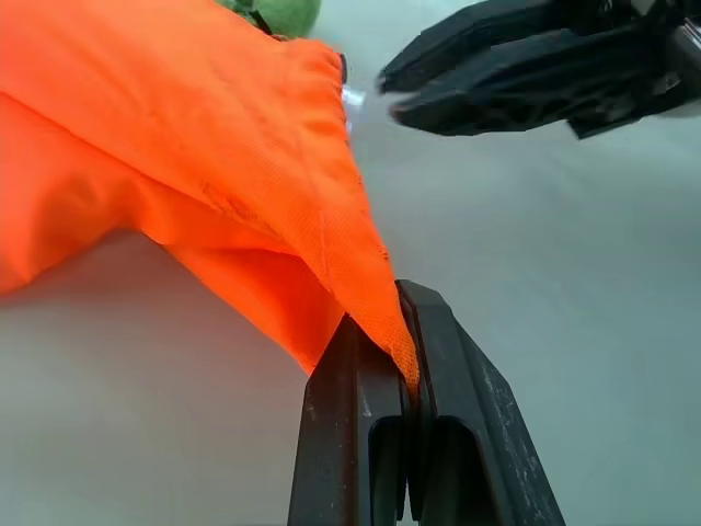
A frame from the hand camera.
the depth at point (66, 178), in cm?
Around 11.1 cm.

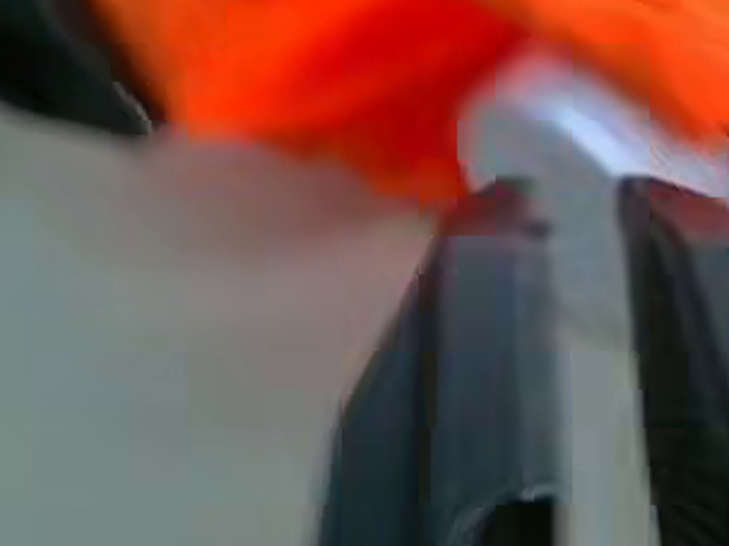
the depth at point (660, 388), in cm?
Around 7.2 cm.

